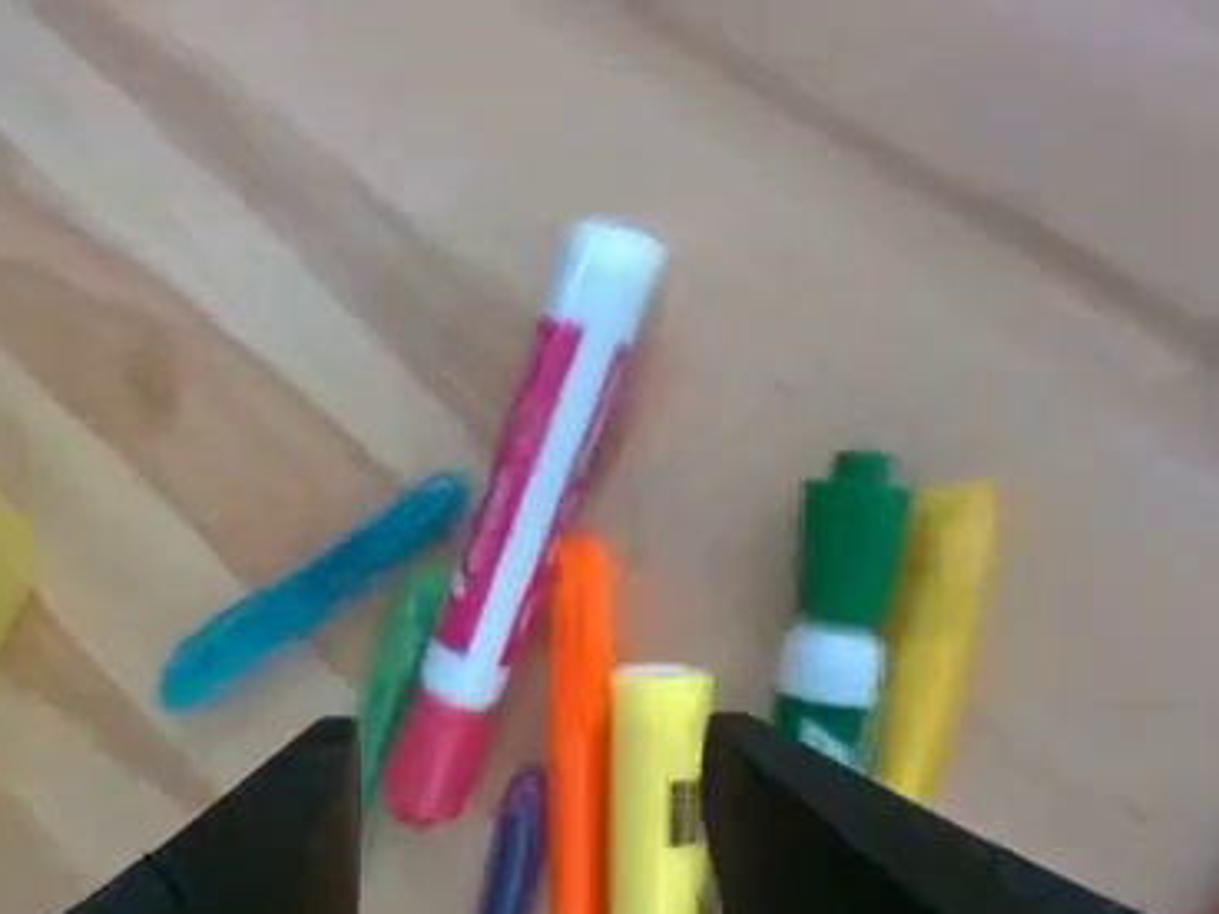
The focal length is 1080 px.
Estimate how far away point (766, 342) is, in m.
0.193
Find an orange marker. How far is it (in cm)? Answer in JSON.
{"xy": [578, 763], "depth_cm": 20.8}
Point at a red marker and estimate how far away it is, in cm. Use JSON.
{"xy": [607, 259], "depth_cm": 19.3}
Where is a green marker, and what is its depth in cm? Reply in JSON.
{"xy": [829, 677], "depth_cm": 18.3}
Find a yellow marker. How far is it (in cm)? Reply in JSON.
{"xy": [660, 693], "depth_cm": 19.6}
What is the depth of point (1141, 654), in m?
0.172
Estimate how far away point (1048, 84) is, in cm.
17.1
